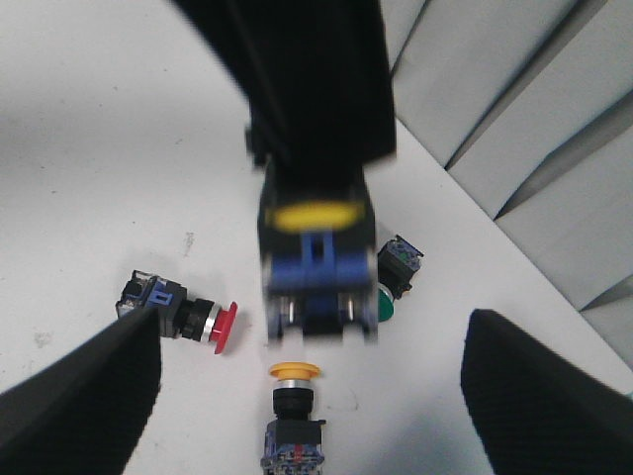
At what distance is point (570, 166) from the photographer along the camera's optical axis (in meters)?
0.45

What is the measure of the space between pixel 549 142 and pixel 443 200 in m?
0.13

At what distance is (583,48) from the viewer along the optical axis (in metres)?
0.38

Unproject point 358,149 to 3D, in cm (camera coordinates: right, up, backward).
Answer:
(1.3, 2.1, -13.7)

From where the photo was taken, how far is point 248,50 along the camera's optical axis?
0.362 ft

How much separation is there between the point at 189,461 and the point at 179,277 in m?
0.13

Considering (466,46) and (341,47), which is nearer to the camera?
(341,47)

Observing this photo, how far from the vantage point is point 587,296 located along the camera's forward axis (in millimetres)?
504

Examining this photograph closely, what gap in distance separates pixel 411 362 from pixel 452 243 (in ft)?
0.48

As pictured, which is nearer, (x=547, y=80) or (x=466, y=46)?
(x=547, y=80)

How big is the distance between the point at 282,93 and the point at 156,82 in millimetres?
386

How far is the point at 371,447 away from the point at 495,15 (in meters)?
0.37

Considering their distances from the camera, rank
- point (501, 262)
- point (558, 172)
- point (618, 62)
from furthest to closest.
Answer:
point (501, 262) → point (558, 172) → point (618, 62)

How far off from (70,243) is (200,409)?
0.16 meters

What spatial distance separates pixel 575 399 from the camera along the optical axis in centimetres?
7.6

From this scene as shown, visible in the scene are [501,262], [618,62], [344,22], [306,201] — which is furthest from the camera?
[501,262]

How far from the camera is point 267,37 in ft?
0.36

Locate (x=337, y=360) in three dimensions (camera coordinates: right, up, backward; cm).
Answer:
(2.0, -11.1, -40.3)

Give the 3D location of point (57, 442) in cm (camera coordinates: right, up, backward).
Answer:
(-3.8, -3.2, -7.2)

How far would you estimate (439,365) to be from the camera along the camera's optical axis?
0.43 meters

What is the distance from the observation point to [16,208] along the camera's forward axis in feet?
1.23

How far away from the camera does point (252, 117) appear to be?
0.435ft
